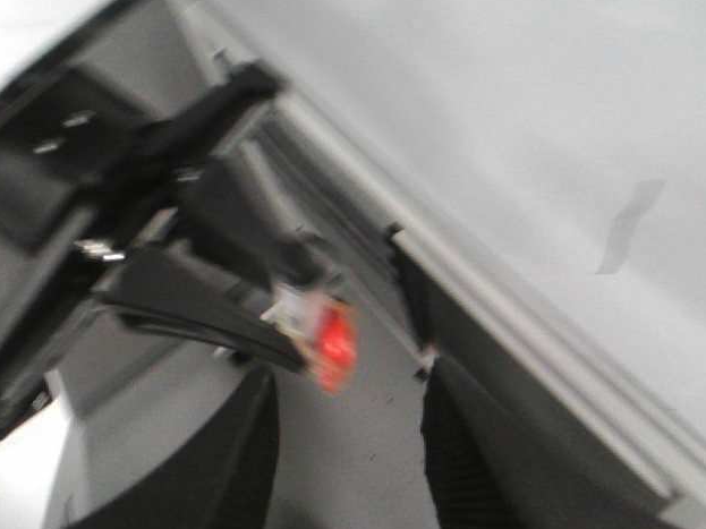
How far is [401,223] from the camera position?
1.502 ft

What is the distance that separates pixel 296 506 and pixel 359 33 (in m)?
1.028

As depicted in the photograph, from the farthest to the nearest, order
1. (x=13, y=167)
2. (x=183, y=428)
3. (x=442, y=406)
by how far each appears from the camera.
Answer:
(x=183, y=428)
(x=13, y=167)
(x=442, y=406)

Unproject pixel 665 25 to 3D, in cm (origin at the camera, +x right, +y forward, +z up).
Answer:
(9.1, 16.0, 6.9)

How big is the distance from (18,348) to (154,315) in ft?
0.130

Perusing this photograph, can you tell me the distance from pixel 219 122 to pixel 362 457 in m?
1.050

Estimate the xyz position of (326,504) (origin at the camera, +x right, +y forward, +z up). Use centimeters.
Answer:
(-5.2, 111.9, -47.6)

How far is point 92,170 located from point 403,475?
1.058 metres

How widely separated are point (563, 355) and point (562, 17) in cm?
23.7

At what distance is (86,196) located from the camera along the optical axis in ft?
0.567

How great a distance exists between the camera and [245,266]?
7.54 inches

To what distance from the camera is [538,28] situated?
7.96 inches

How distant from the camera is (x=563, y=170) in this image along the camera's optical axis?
23.9 cm

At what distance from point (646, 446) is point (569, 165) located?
19.5cm

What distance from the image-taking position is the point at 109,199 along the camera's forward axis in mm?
179

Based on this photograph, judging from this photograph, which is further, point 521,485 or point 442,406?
point 442,406

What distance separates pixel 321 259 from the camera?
195 millimetres

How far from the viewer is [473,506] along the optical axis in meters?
0.084

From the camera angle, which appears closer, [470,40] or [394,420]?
[470,40]

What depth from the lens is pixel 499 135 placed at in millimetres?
264

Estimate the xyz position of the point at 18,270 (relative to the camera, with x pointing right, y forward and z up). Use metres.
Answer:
(-0.101, 0.169, -0.002)

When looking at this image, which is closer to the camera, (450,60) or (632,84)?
(632,84)

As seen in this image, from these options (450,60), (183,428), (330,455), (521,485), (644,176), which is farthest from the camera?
(183,428)
